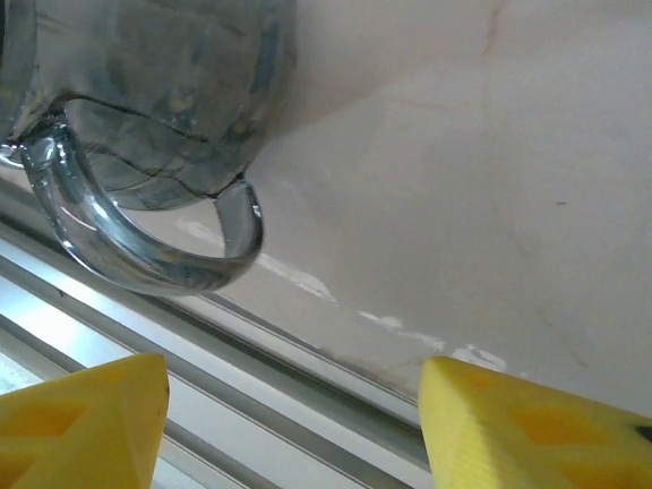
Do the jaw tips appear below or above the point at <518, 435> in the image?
above

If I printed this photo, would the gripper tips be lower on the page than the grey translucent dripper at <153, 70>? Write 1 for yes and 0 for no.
1

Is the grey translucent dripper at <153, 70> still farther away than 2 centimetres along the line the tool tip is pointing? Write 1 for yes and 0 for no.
1

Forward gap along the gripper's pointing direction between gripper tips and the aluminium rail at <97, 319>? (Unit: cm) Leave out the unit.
9.0

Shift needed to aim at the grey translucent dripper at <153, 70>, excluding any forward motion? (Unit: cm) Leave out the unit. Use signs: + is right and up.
[-3.3, +5.6]

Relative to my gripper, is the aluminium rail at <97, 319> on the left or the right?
left

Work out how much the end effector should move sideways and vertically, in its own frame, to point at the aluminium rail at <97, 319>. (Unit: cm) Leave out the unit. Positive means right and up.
[-8.9, -6.1]

